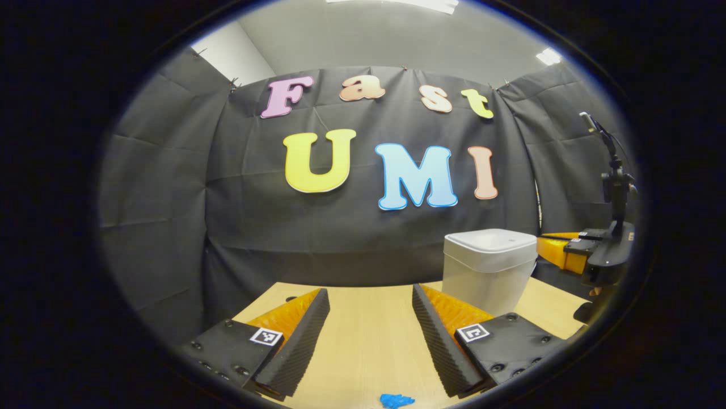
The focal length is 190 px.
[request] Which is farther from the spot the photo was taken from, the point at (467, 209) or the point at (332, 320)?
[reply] the point at (467, 209)
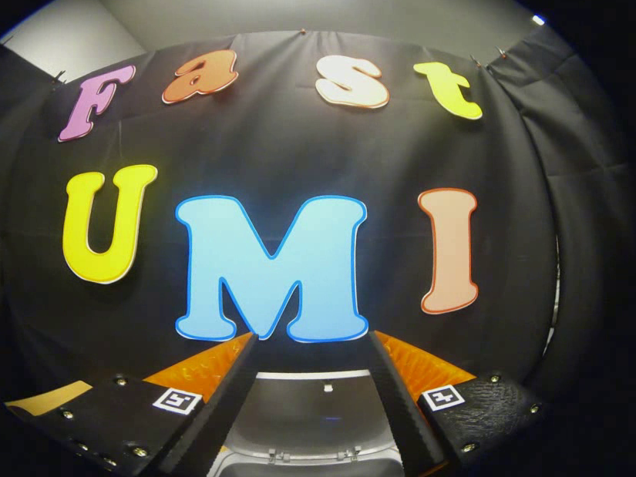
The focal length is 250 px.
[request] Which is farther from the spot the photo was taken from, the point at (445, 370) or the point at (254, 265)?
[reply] the point at (254, 265)
